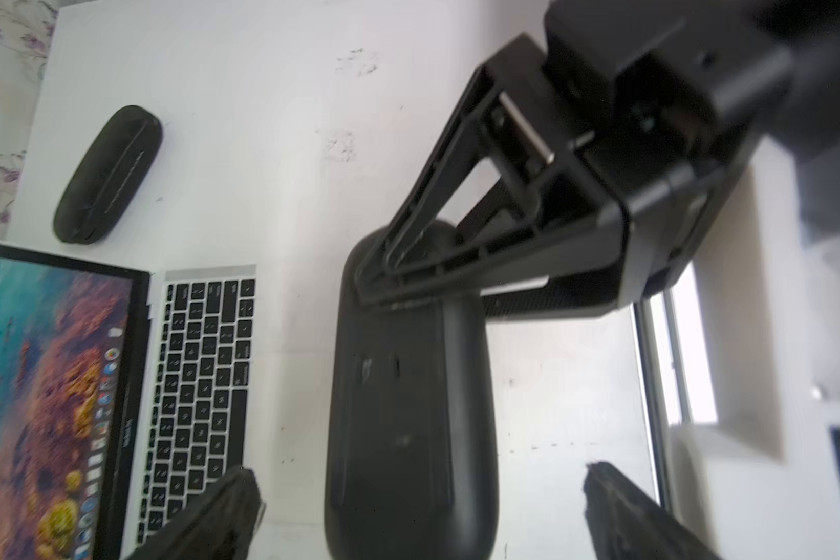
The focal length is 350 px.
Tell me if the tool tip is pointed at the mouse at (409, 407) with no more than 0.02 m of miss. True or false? True.
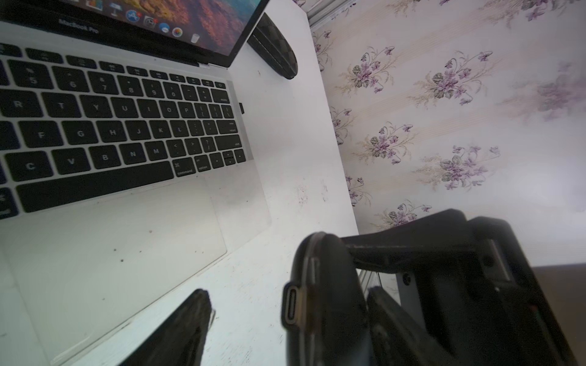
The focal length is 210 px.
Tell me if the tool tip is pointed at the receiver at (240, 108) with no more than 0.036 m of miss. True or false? False.
